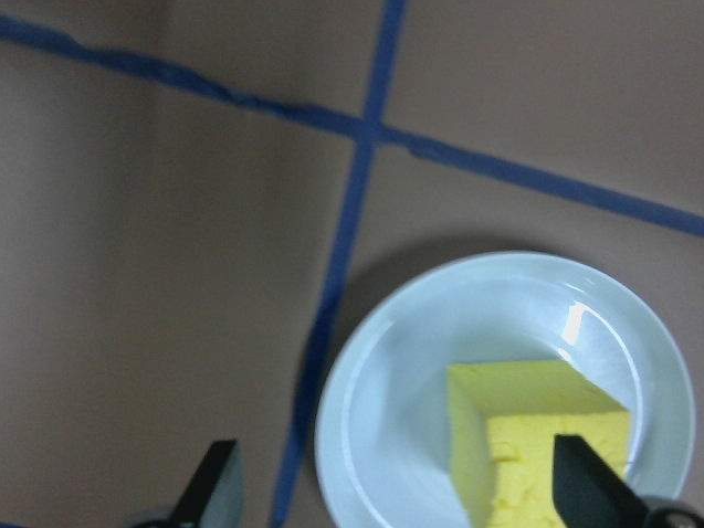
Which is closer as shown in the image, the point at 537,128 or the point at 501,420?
the point at 501,420

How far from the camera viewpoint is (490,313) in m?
0.251

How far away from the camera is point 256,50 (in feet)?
0.752

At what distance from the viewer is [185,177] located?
0.779ft

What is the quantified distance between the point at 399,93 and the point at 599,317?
0.148 metres

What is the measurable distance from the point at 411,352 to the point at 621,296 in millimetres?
106

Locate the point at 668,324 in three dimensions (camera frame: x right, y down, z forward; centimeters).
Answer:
(16.3, 3.1, 26.2)

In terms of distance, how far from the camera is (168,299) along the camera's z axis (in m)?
0.247

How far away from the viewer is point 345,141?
0.782 ft

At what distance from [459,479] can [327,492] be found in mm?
65

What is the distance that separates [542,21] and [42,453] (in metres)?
0.320

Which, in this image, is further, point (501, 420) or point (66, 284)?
point (66, 284)

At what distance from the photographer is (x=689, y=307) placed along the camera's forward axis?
0.261 meters

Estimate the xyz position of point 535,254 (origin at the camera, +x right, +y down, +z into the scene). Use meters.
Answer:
(0.088, -0.004, 0.243)

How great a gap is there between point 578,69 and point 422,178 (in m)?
0.088

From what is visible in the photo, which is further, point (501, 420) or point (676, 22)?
point (676, 22)

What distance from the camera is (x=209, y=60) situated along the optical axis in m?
0.229

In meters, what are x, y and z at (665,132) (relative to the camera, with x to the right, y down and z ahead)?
(0.152, -0.064, 0.245)

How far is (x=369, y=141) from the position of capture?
0.239 m

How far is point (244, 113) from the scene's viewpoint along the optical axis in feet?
0.768

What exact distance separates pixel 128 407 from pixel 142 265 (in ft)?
0.238
